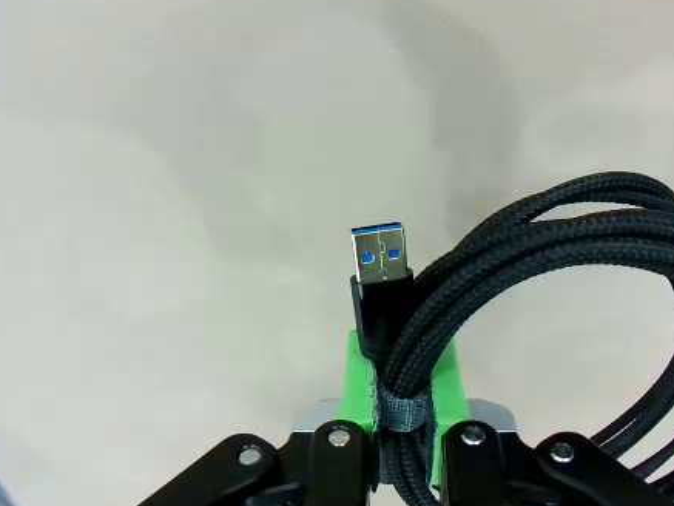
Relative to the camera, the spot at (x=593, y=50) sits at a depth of 7.4 inches.
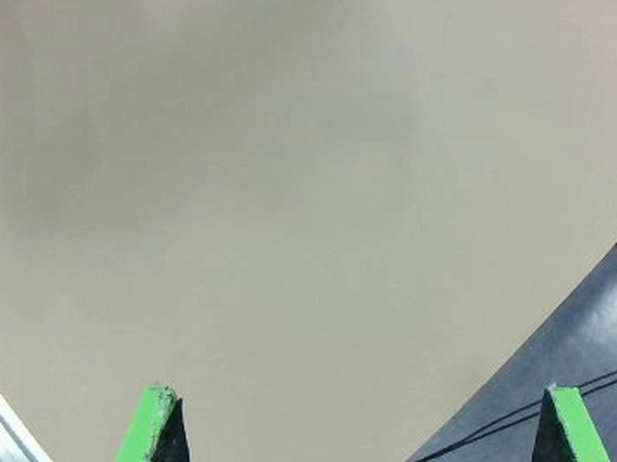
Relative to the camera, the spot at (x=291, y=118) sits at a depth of 15.8 inches.
